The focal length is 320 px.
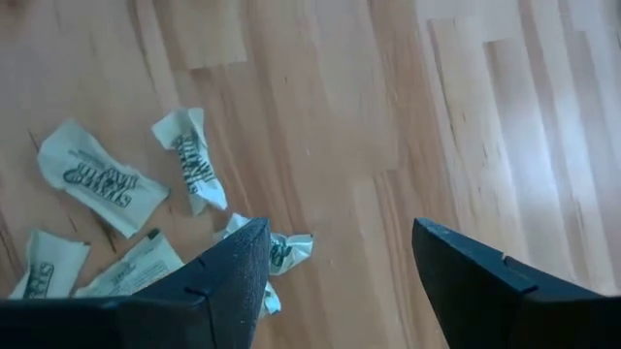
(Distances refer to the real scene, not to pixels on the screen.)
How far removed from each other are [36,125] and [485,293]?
8.07 inches

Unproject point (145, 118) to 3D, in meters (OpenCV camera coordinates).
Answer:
(-0.093, -0.032, 0.171)

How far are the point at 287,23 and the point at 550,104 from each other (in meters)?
0.225

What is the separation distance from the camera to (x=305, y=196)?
0.646ft

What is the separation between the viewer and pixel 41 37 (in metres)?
0.158

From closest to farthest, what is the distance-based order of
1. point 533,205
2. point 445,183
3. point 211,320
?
point 211,320, point 445,183, point 533,205

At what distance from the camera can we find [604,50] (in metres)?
0.279

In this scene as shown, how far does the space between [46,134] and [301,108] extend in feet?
0.444

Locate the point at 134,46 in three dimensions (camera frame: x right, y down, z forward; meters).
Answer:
(-0.099, -0.071, 0.171)

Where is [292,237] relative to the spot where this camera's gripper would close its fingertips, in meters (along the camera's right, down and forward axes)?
(-0.024, 0.018, 0.082)

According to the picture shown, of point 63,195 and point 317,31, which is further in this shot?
point 317,31

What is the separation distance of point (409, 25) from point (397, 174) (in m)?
0.105

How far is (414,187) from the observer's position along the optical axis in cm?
22.0

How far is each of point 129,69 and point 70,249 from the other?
98 mm

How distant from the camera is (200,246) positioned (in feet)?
0.586

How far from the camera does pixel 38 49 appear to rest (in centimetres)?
15.8

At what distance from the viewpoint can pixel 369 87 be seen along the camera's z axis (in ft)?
0.693

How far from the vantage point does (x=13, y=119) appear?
0.506 feet

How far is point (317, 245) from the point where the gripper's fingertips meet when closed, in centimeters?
9.4

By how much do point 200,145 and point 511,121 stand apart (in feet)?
0.761

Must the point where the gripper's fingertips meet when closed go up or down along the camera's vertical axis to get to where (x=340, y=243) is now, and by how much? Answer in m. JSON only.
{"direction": "down", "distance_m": 0.025}

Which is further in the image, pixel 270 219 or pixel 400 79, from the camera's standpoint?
pixel 400 79

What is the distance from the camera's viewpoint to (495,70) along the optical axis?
243mm

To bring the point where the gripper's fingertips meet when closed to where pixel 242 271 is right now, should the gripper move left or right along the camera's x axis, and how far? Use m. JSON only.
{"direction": "left", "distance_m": 0.028}

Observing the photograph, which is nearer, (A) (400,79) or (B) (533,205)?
(A) (400,79)

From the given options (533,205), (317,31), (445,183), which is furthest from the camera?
(533,205)

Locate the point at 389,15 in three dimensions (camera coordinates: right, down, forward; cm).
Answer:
(5.1, -11.1, 21.7)
